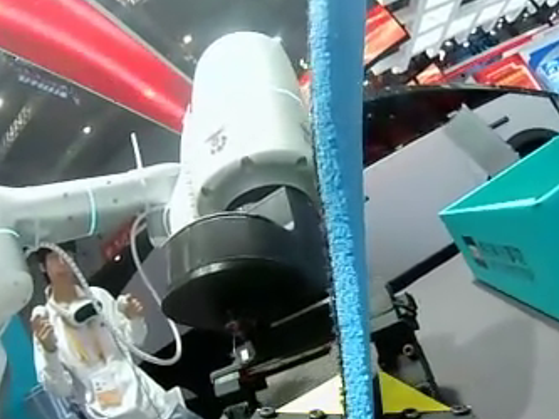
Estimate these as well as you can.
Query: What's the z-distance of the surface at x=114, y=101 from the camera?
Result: 545 cm.
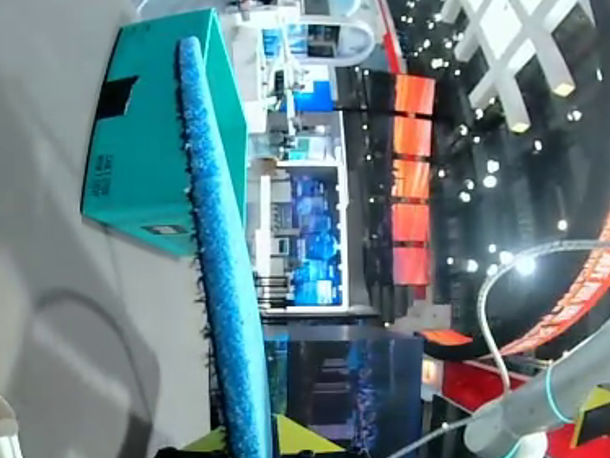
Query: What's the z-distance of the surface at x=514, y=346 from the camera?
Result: 438 cm.
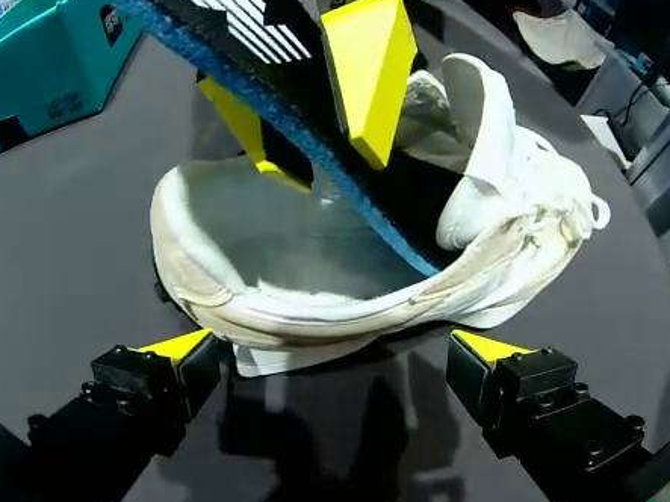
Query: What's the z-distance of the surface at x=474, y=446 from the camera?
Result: 16 cm.
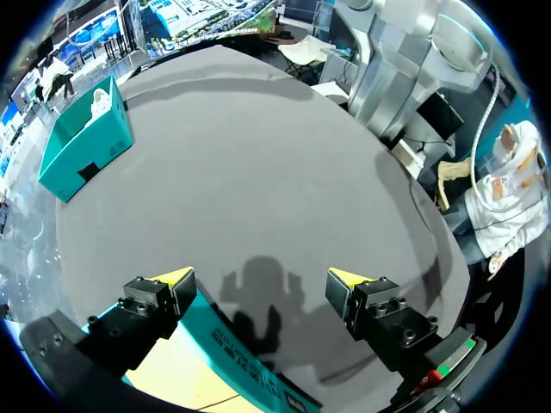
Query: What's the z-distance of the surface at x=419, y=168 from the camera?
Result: 77 cm.
